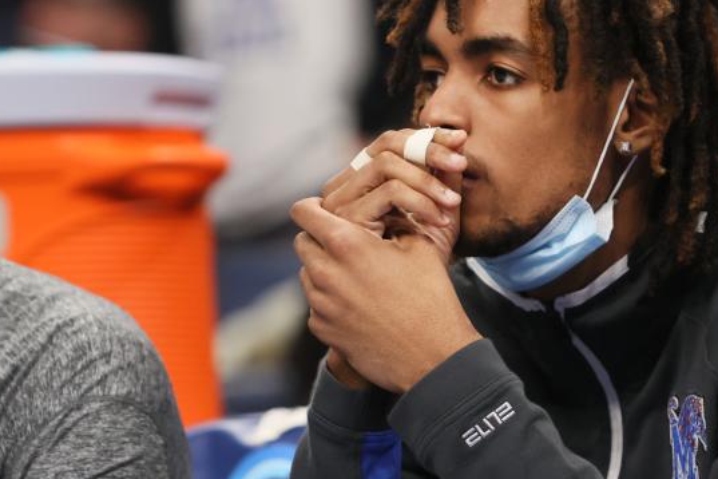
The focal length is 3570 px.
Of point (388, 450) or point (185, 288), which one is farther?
point (185, 288)

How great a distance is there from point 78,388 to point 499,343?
0.61 m

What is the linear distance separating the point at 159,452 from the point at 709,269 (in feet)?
2.37

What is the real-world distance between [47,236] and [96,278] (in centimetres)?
14

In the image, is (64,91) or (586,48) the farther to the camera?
(64,91)

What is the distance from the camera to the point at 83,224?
662 cm

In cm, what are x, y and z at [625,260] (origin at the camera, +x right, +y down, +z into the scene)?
(34, 3, 452)

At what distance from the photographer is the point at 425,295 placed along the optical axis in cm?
401

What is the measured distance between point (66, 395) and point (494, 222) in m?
0.57

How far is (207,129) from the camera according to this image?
708 centimetres

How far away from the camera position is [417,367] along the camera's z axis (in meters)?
3.91

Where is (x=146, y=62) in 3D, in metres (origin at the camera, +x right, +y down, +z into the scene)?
(-0.39, -0.33, 6.62)

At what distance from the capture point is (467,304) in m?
4.86

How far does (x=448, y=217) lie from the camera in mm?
4242

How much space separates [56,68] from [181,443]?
6.20 ft

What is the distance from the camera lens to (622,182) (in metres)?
4.54

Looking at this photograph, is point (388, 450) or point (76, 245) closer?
point (388, 450)

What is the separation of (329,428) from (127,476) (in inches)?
12.0

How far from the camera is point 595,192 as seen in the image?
4.49 m

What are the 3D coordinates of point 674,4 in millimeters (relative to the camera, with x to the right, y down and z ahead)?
(398, -296, 4504)

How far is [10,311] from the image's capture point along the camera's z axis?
4.61 m
